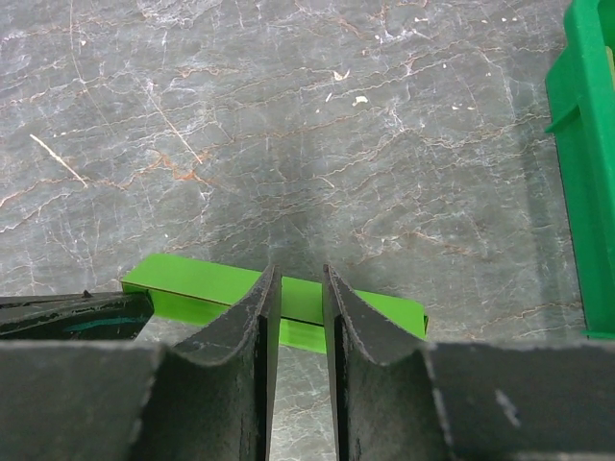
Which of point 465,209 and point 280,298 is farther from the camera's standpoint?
point 465,209

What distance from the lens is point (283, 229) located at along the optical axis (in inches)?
9.97

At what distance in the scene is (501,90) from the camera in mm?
256

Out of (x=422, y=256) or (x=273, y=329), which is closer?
(x=273, y=329)

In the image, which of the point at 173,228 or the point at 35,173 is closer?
the point at 173,228

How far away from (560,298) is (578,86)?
121 mm

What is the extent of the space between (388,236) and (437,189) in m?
0.04

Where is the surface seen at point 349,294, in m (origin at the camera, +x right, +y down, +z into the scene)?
(0.013, 0.019, 0.115)

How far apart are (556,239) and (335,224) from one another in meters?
0.14

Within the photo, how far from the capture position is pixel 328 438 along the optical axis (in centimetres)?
22.5

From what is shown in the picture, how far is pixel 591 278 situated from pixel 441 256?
0.08 m

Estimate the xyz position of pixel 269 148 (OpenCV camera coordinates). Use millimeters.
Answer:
(-26, -58, 266)

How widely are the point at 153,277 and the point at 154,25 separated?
0.24 meters

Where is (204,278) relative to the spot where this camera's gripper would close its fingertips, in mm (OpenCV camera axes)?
(-41, 2, 9)

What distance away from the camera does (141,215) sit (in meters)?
0.27

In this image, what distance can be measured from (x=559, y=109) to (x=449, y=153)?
69 mm

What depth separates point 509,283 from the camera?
0.757ft

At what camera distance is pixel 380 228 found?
0.25m

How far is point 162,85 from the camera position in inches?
11.24

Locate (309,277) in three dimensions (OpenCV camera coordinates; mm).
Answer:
(3, 30, 245)

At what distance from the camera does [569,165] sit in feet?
0.74

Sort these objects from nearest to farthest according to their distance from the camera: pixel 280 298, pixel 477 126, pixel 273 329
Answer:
pixel 273 329, pixel 280 298, pixel 477 126

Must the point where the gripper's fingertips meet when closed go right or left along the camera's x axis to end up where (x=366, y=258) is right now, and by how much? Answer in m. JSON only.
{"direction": "right", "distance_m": 0.042}

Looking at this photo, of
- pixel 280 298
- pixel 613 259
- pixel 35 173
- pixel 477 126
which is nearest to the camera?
pixel 280 298

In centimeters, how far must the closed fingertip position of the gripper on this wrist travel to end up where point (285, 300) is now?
1.4

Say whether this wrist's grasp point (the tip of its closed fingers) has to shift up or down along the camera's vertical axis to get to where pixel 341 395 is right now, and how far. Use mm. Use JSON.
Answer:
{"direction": "down", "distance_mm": 21}

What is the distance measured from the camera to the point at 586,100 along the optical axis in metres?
0.19
